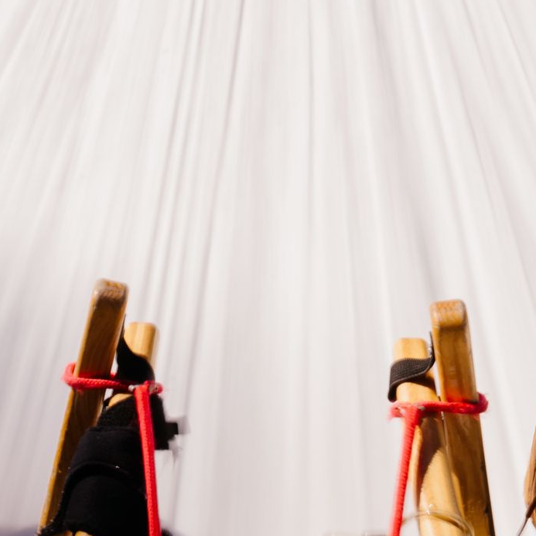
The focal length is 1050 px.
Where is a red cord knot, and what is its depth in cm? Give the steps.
Pixel: (438, 407)
Opposite edges: (388, 412), (486, 405)
Size in pixels = sqrt((486 - 388)^2 + (412 - 405)^2) = 98 px
True size: about 7.5 cm
Distance from the camera = focal length * true size / size in pixels = 1050 * 7.5 / 98 = 80.4 cm
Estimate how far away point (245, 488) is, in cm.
96.5
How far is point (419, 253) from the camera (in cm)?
115.6
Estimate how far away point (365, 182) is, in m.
1.244
